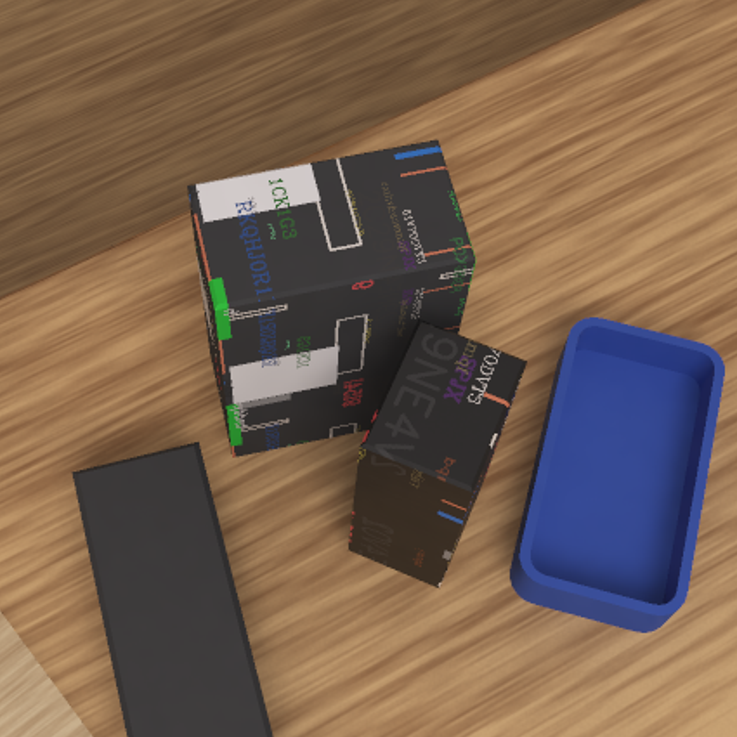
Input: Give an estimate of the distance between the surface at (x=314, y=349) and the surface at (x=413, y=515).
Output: 41mm.
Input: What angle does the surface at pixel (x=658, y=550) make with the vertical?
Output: 90 deg.
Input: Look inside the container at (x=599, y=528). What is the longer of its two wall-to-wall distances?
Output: 66mm.
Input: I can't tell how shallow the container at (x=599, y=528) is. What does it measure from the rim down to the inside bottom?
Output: 13mm.
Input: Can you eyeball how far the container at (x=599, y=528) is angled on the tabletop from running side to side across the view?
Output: 75 deg.
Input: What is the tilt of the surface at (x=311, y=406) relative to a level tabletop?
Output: 90 deg.
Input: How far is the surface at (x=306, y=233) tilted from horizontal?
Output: 0 deg.
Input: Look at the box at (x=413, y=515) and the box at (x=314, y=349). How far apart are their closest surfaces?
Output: 5mm.
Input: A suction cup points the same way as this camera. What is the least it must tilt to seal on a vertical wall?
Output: 64 deg.
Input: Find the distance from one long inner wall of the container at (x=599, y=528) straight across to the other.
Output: 34mm.
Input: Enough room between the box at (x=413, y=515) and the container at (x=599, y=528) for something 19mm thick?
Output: No.
